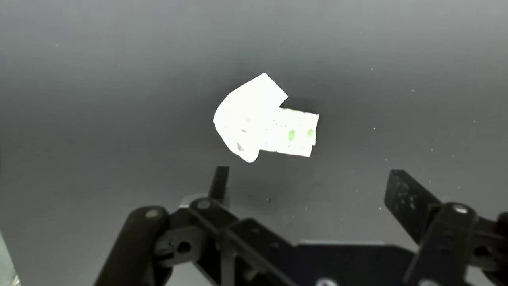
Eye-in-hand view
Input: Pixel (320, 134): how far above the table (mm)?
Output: 0 millimetres
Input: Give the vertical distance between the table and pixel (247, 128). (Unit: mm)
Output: 15 millimetres
